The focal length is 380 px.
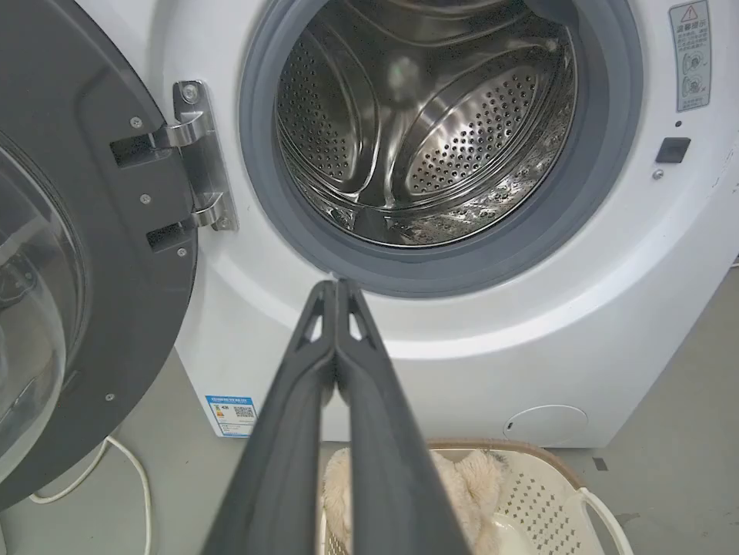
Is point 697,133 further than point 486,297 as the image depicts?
No

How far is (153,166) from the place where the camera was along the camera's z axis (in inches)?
11.29

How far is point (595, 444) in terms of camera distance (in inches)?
22.76

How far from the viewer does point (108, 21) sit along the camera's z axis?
27.5 cm

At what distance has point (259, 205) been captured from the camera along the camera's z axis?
379 millimetres

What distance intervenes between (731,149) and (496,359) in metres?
0.291

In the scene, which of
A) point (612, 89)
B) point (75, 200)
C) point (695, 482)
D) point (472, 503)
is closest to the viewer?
point (75, 200)

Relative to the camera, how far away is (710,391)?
2.280 ft

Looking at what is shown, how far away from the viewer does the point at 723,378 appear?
2.351ft

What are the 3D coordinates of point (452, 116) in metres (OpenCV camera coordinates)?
(0.149, -0.297, 0.711)

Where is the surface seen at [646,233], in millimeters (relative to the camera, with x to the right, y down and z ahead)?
(273, -43, 385)

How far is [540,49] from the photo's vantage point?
2.135ft

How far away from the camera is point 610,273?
0.408 m

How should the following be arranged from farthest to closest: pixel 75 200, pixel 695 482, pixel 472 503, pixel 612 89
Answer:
pixel 695 482 → pixel 472 503 → pixel 612 89 → pixel 75 200

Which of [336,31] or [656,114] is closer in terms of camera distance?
[656,114]

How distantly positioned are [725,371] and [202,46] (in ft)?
3.256

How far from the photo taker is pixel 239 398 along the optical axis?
524mm

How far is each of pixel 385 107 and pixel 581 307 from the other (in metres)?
0.483

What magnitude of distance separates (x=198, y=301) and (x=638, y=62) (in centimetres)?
46.3

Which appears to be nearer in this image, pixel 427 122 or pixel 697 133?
pixel 697 133

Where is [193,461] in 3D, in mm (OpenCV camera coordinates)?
(-288, 300, 586)

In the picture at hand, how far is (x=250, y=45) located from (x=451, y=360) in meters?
0.382

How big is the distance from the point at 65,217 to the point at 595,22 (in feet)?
1.351
